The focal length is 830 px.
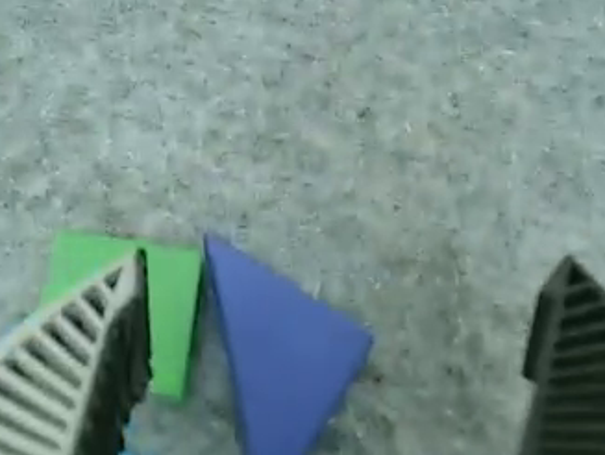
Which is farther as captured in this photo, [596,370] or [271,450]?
[271,450]

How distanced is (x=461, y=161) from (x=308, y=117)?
0.152ft

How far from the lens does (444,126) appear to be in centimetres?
25.1

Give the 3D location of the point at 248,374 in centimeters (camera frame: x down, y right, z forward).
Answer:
(3.3, -1.2, 19.0)

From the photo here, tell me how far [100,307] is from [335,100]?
5.58 inches

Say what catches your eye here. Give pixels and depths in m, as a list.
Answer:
- blue triangle (283, 363): 0.193 m

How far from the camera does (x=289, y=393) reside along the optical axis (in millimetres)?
190

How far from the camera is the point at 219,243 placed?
203 mm

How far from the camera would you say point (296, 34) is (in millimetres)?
255

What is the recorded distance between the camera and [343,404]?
201 millimetres

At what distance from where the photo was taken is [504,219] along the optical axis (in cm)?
23.9

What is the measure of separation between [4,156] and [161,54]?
5.6 centimetres

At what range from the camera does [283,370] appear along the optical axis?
192 millimetres

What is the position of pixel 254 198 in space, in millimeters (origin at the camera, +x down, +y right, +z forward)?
(-8, -13, 222)

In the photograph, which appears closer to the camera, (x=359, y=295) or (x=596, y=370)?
(x=596, y=370)

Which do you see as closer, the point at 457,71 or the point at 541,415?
the point at 541,415

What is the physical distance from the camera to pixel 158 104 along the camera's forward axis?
22.9 centimetres

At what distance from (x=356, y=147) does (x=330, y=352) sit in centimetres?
6.8
